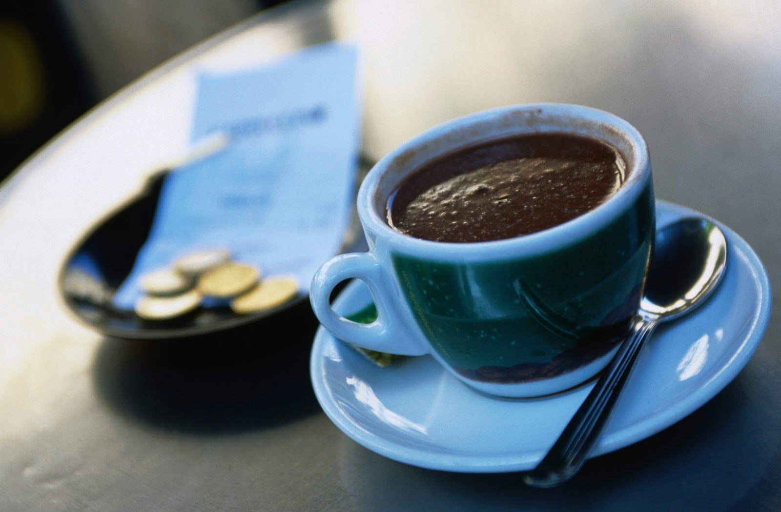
What does the coffee cup seen at (509,277) measure across? (Unit: cm)
Probably around 8.1 cm.
Longest visible extent of the hot chocolate seen at (505,187)? (Unit: cm)
It's about 7.4 cm long.
Camera distance of the hot chocolate seen at (505,187)? (Unit: cm)
About 34.5 cm from the camera.
Estimate the distance between the camera and the coffee cup seen at (509,277). (Unit: cm)
30.5 cm, roughly.
What is the maximum extent of the coin seen at (266,295)? (Unit: cm)
I'd put the coin seen at (266,295) at 2.7 cm.
How long would the white saucer seen at (529,426) be if I held it up to a ruler? (Unit: cm)
About 12.4 cm, I think.
